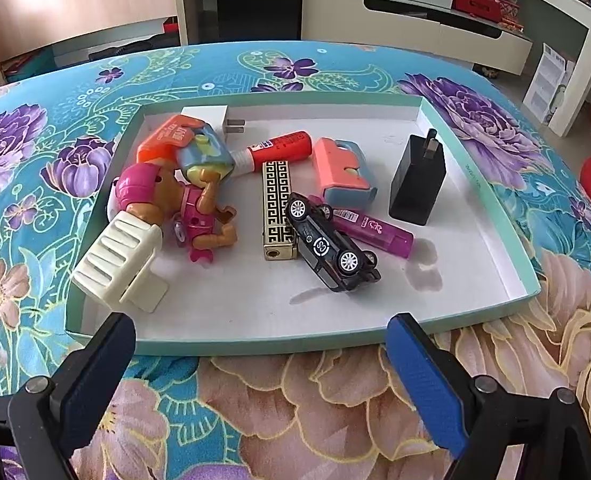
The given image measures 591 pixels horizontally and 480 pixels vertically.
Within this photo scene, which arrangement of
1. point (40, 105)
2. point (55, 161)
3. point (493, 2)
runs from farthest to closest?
point (493, 2)
point (40, 105)
point (55, 161)

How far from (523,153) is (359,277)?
0.30 metres

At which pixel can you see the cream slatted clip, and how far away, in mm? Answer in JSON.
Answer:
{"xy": [119, 260], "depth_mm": 150}

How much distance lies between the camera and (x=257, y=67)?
36.6cm

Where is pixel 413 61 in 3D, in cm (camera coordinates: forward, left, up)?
(41.1, -18.2, 25.9)

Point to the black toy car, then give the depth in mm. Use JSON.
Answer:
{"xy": [332, 244], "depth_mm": 178}

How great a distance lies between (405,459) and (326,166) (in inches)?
7.56

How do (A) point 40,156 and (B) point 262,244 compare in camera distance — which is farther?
(A) point 40,156

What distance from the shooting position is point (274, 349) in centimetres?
16.0

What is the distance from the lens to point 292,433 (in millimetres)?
148

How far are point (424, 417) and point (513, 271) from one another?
0.17m

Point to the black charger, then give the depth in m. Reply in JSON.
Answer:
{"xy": [417, 180], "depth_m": 0.204}

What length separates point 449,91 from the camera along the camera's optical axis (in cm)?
36.8

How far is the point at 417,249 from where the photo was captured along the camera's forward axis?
22.0cm

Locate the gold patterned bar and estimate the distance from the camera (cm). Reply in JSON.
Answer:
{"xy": [277, 209], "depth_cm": 21.4}

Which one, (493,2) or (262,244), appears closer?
(262,244)

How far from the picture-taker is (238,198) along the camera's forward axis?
239 mm

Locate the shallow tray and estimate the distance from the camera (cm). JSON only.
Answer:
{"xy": [511, 257], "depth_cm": 20.1}

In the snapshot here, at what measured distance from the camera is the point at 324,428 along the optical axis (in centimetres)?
15.1

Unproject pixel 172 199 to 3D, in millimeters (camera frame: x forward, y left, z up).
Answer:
(178, 71, 23)

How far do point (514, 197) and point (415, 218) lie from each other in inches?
5.10

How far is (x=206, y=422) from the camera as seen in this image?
0.15 meters
